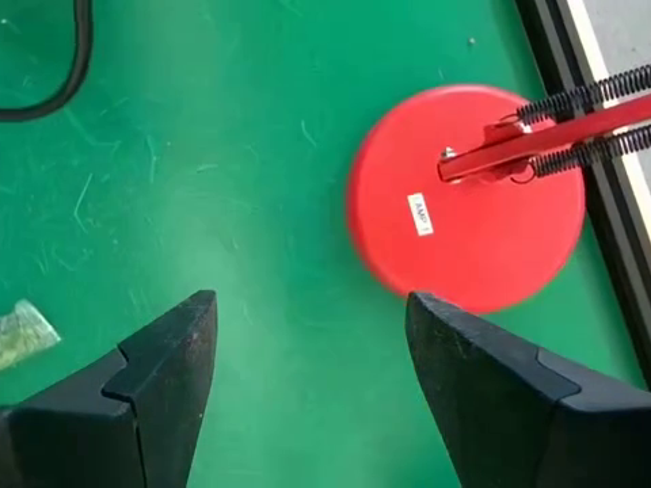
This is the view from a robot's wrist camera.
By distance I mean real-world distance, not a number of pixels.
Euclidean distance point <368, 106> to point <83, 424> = 11.6 inches
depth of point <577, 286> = 12.3 inches
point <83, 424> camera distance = 1.8 inches
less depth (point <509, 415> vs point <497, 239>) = point <509, 415>
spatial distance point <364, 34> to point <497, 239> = 6.5 inches
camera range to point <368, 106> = 12.2 inches
